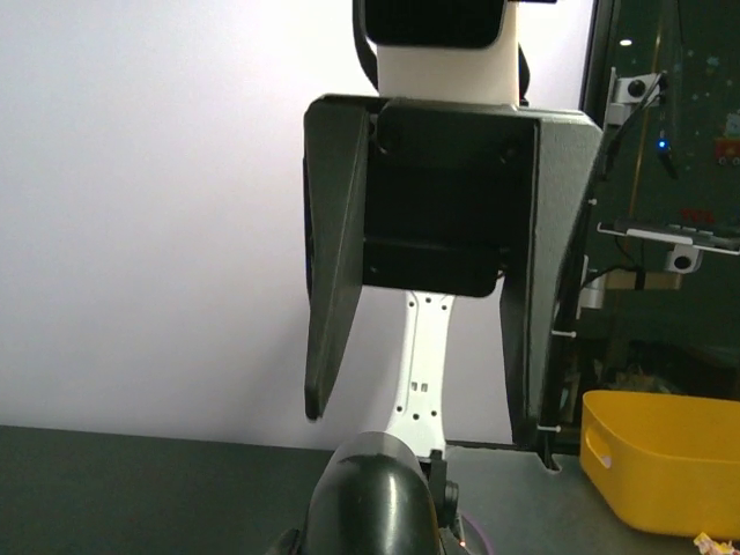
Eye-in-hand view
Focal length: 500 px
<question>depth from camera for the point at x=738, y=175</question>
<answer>Around 2145 mm</answer>
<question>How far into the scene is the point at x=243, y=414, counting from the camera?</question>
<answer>Around 823 mm</answer>
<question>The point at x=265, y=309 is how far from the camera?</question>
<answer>Around 799 mm</answer>
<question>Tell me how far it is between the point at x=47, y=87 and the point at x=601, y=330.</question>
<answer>Around 926 mm</answer>
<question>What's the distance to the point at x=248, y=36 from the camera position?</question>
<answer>Around 738 mm</answer>
